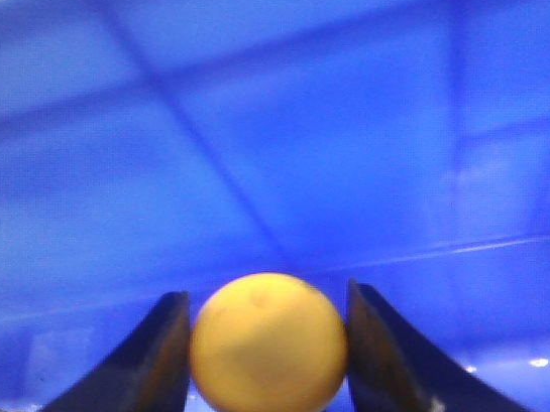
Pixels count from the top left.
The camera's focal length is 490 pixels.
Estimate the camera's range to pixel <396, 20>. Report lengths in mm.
Somewhere near 97 millimeters.
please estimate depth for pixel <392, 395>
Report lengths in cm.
Roughly 8.3 centimeters from the viewpoint.
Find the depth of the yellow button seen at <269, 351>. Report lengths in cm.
The camera is 10.6 centimeters from the yellow button seen at <269, 351>.
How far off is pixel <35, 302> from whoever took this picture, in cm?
The depth is 21.4 centimeters.
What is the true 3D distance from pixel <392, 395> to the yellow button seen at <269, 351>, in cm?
3.0 centimeters
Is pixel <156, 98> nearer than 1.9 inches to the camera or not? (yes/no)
No.
